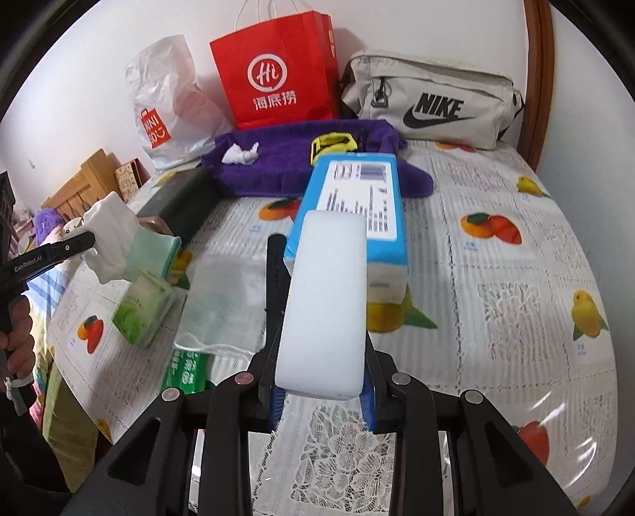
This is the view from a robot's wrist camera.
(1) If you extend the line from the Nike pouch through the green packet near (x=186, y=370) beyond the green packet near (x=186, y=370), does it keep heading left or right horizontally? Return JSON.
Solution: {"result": "left"}
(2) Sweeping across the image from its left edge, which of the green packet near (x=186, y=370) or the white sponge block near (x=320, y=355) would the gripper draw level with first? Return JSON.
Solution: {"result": "the green packet"}
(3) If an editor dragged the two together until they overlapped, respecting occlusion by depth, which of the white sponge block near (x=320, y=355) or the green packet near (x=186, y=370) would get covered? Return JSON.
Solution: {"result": "the green packet"}
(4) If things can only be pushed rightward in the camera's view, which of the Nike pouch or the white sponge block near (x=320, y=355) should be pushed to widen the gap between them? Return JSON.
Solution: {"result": "the Nike pouch"}
